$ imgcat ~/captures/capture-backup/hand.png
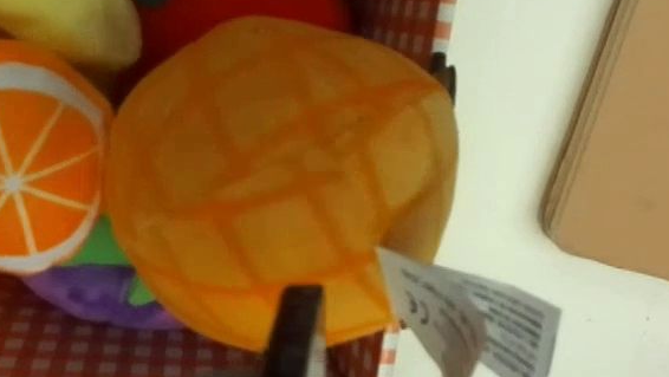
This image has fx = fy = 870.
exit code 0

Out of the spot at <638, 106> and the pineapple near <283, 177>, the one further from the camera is the spot at <638, 106>.
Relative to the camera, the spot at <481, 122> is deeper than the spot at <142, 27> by 10.3 centimetres.
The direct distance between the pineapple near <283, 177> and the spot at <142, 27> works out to 11.2 centimetres.
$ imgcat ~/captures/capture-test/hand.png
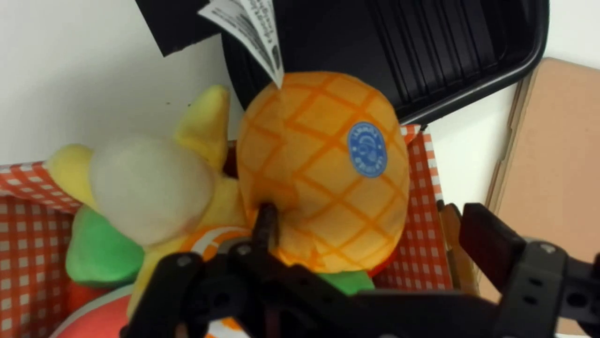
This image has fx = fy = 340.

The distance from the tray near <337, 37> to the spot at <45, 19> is 21.6 centimetres.
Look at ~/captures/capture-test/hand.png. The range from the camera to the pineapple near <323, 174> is 15.0 centimetres.
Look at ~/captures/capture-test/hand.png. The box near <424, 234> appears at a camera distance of 22.4 centimetres.
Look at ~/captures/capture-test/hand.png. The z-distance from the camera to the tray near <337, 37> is 27.6 centimetres.
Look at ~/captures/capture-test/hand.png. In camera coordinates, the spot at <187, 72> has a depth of 26.9 centimetres.
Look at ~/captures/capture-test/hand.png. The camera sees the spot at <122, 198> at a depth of 15.1 centimetres.
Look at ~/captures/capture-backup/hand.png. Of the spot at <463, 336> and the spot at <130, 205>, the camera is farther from the spot at <130, 205>.
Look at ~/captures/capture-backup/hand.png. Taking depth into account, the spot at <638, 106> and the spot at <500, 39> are 6.7 centimetres apart.
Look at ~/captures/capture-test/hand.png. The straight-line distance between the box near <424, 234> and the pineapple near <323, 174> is 11.0 centimetres.
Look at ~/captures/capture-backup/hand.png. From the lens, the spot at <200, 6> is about 26.6 centimetres away.
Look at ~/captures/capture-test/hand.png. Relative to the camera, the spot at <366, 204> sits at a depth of 15.5 centimetres.
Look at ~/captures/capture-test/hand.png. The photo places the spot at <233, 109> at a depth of 27.7 centimetres.
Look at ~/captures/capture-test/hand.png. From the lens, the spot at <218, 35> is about 26.7 centimetres away.
